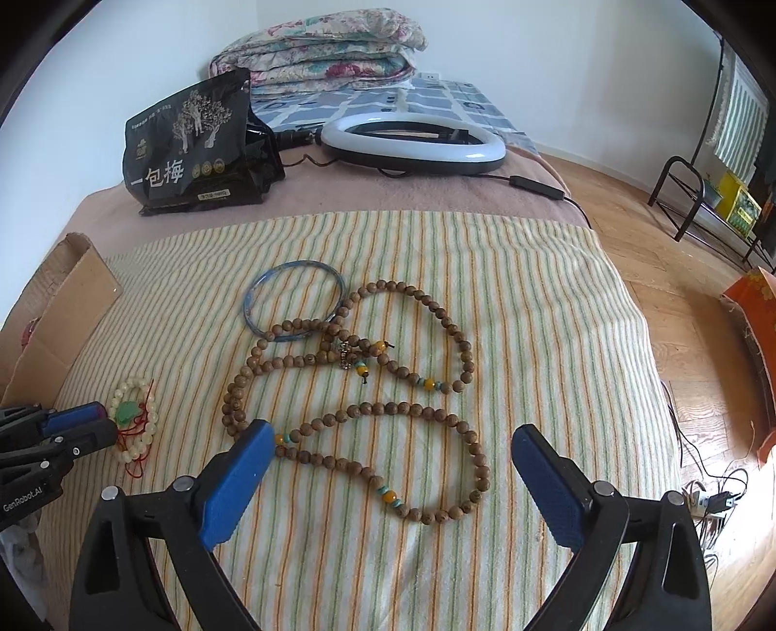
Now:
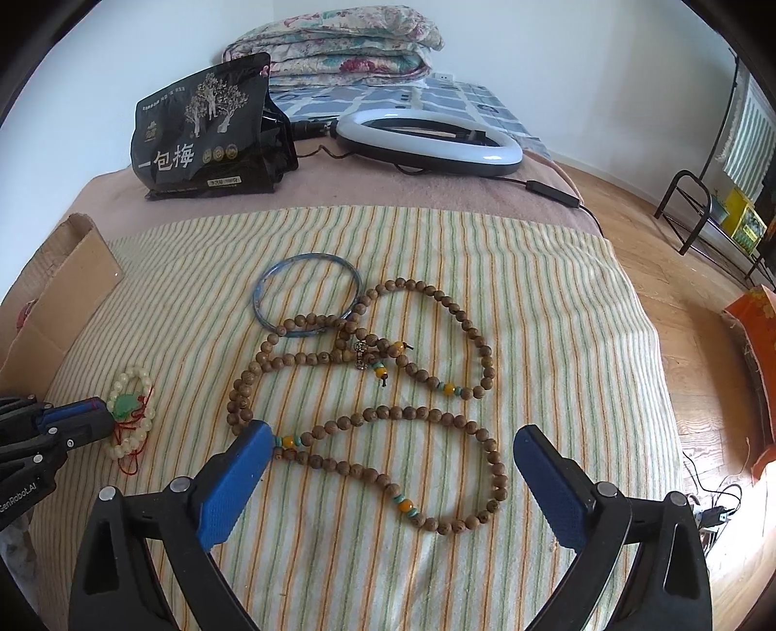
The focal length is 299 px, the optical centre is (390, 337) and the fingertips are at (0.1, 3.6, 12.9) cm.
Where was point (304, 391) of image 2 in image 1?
[292, 392]
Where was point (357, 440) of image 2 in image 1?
[342, 435]
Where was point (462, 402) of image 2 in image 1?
[442, 396]
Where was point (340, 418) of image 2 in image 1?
[325, 415]
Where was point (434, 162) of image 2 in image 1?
[416, 164]
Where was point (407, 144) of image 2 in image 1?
[389, 148]
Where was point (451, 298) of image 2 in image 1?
[431, 297]
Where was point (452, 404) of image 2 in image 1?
[433, 398]
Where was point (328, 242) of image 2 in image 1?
[313, 250]
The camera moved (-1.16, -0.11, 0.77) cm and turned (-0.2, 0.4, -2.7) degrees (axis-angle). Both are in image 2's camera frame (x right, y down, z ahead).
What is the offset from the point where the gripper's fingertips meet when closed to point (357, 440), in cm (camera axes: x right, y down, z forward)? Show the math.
In image 1: (342, 435)
Lens distortion: small
Corrected for the turn = (342, 435) rotated by (0.2, -0.4, 2.7) degrees = (335, 432)
Disparity in x = 335 − 357 = -22 px
Pixels from centre = 335 − 390 = -55 px
Depth = (focal length × move right − pixels from centre × move ahead) ÷ disparity = (299 × (-1.16) − (-55) × 0.77) ÷ (-22) = (-346.84 − (-42.35)) ÷ (-22) = -304.49 ÷ (-22) = 13.8 cm
Right of the camera ≈ -1.6 cm
Down from the camera ≈ 5.0 cm
Offset = (right, down, depth) − fingertips = (-1.6, 5.0, 13.8) − (0.1, 3.6, 12.9) = (-1.7, 1.4, 0.9) cm
If I closed now, would that point be between the fingertips? maybe
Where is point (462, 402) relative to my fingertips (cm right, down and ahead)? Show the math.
In image 1: (442, 396)
Lens distortion: small
Corrected for the turn = (442, 396) rotated by (0.2, -0.4, 2.7) degrees = (437, 397)
Disparity in x = 437 − 462 = -25 px
Pixels from centre = 437 − 390 = 47 px
Depth = (focal length × move right − pixels from centre × move ahead) ÷ disparity = (299 × (-1.16) − 47 × 0.77) ÷ (-25) = (-346.84 − 36.19) ÷ (-25) = -383.03 ÷ (-25) = 15.3 cm
Right of the camera = (x − centre x) × depth ÷ focal length = (462 − 390) × 15.3 ÷ 299 = 3.7 cm
Down from the camera = (y − centre y) × depth ÷ focal length = (402 − 337) × 15.3 ÷ 299 = 3.3 cm
Offset = (right, down, depth) − fingertips = (3.7, 3.3, 15.3) − (0.1, 3.6, 12.9) = (3.6, -0.3, 2.4) cm
If I closed now, would that point be between the fingertips? no
